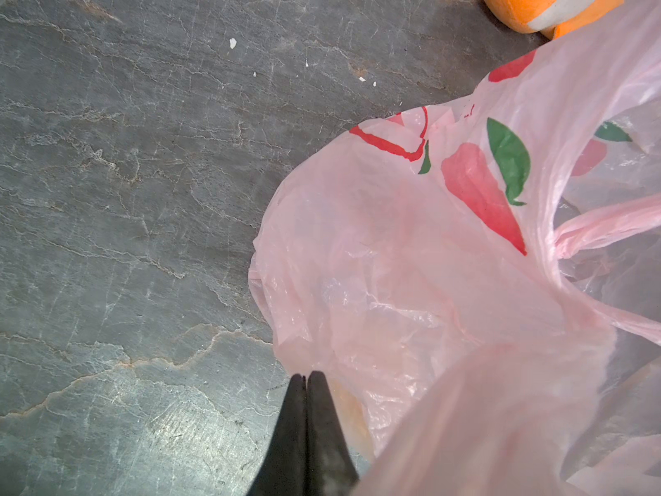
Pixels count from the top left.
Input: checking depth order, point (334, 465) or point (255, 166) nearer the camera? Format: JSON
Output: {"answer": "point (334, 465)"}
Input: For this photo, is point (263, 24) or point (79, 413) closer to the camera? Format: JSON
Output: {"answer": "point (79, 413)"}
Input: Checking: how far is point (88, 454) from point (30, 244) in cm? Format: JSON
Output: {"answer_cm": 14.2}
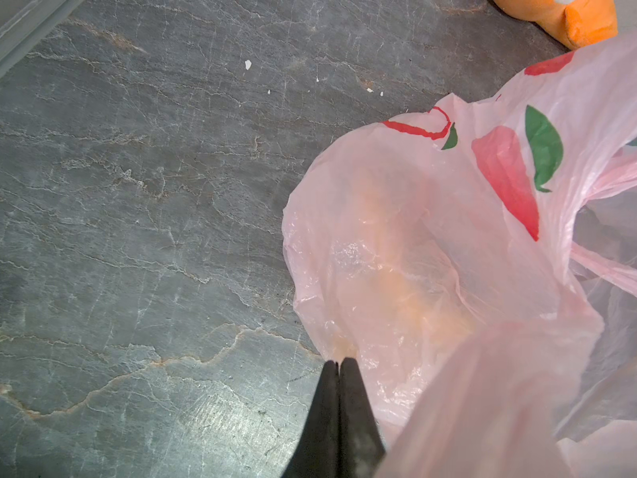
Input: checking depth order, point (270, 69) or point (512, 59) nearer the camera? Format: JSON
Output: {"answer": "point (270, 69)"}
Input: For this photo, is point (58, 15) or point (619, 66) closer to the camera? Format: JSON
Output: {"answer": "point (619, 66)"}
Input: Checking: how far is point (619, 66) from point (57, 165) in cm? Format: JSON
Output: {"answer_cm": 36.5}
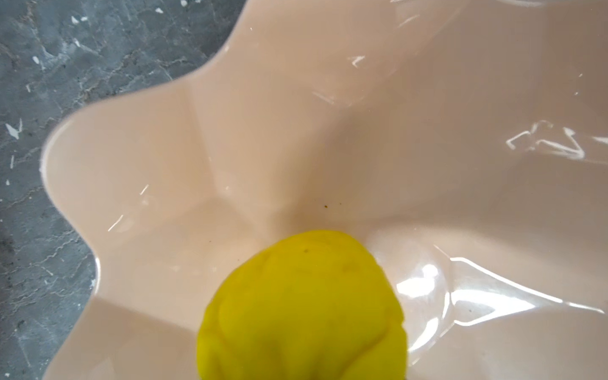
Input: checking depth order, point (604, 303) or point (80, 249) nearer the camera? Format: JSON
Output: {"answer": "point (604, 303)"}
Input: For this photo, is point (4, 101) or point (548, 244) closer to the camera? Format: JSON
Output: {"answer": "point (548, 244)"}
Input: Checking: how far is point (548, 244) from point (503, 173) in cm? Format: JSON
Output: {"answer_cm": 3.2}
